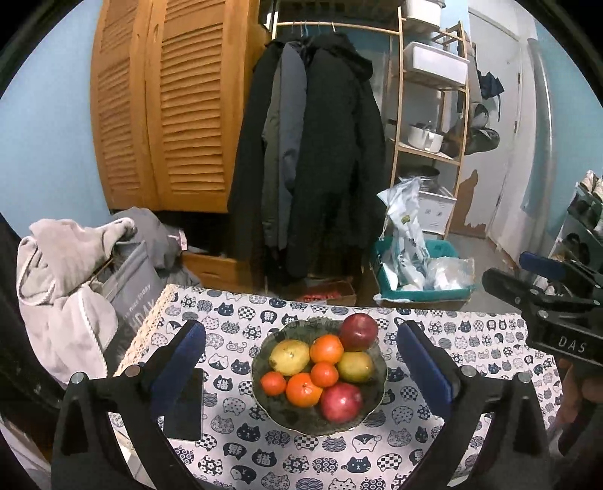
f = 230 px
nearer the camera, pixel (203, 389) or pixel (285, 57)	pixel (203, 389)
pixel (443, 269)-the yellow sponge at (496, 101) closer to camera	Can't see any yellow sponge.
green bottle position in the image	Not found.
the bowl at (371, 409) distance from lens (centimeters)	30
